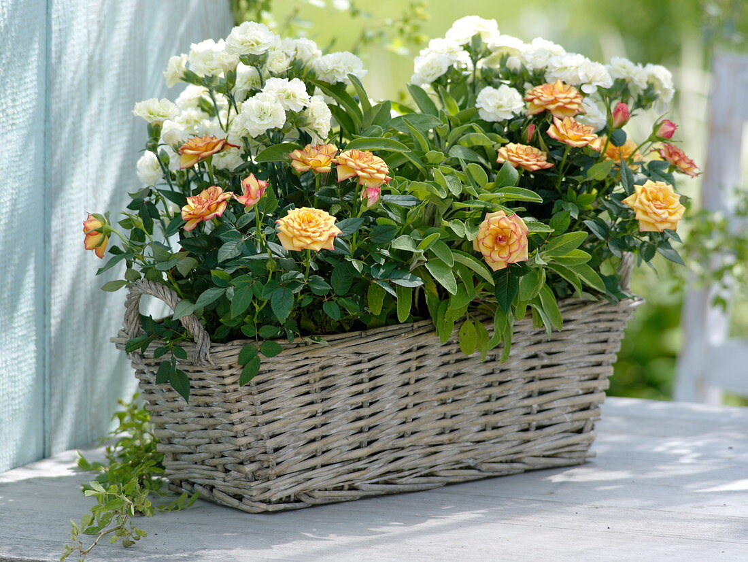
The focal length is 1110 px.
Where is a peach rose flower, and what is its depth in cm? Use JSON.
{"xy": [307, 230], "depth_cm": 81.2}
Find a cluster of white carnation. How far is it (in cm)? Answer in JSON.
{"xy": [534, 62], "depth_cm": 99.1}
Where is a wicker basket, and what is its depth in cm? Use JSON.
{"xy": [375, 407], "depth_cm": 92.1}
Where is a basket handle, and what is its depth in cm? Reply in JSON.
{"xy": [172, 303], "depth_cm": 85.4}
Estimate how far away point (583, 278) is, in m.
0.932
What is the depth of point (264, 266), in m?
0.839
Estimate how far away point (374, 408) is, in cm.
92.0
